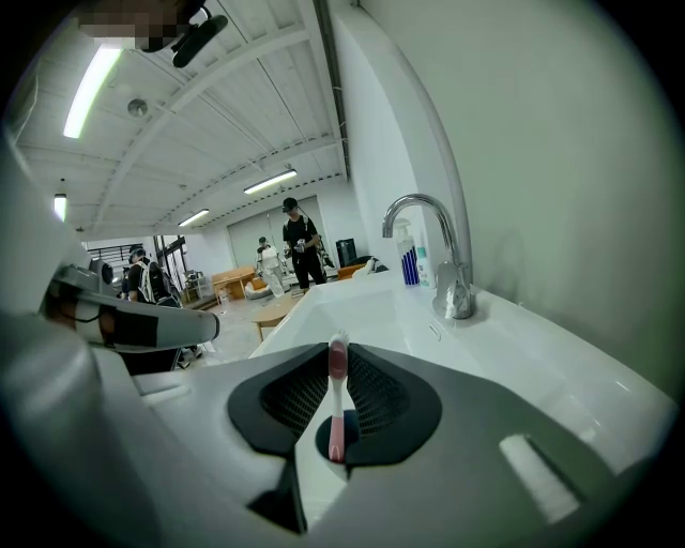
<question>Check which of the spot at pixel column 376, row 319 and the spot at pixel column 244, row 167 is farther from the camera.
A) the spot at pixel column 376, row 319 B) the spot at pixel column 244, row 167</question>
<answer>B) the spot at pixel column 244, row 167</answer>
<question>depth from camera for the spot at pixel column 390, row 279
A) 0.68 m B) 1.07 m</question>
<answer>A) 0.68 m</answer>
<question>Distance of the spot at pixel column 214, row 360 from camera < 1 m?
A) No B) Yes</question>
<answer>A) No</answer>
